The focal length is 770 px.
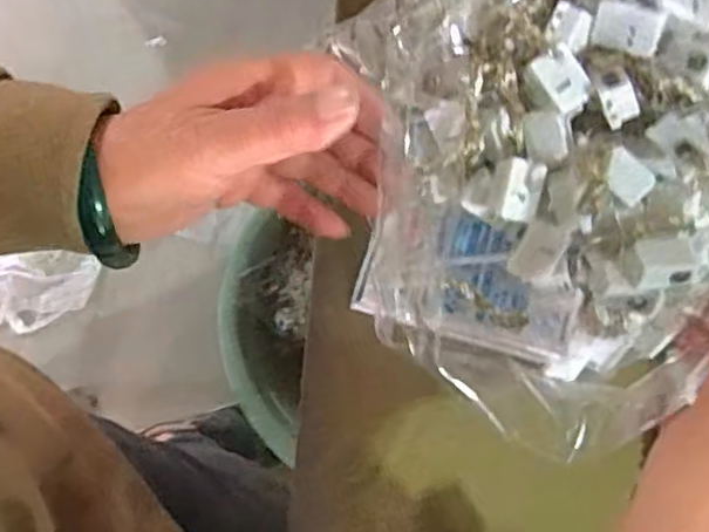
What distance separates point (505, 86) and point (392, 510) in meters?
0.23

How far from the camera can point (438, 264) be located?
0.39m

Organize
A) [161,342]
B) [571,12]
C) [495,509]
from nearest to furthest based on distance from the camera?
[571,12] → [495,509] → [161,342]

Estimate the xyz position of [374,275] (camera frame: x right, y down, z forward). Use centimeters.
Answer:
(0.8, 0.5, 39.0)

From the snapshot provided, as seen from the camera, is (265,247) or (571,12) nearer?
(571,12)

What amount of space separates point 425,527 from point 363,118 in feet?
0.73

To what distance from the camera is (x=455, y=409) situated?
1.383 ft

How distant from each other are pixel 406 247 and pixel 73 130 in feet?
0.57

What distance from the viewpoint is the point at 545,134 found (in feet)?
1.16

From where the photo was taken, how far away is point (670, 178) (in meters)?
0.37

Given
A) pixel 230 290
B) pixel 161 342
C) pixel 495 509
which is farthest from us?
pixel 161 342

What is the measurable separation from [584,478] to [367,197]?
0.19 m

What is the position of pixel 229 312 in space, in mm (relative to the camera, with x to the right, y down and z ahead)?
(-162, 58, 960)

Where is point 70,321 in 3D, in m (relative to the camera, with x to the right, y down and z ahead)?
(-0.409, 0.080, 1.064)

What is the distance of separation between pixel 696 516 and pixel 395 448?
18.1 cm

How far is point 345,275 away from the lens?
424 mm

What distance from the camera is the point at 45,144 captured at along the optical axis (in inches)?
10.96

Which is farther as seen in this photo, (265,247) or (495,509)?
(265,247)

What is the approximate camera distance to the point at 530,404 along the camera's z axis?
1.377 feet

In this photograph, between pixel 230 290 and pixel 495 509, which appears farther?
pixel 230 290

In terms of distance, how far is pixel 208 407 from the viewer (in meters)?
1.07

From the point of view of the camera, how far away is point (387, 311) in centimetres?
39.4

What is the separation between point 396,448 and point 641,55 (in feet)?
0.74
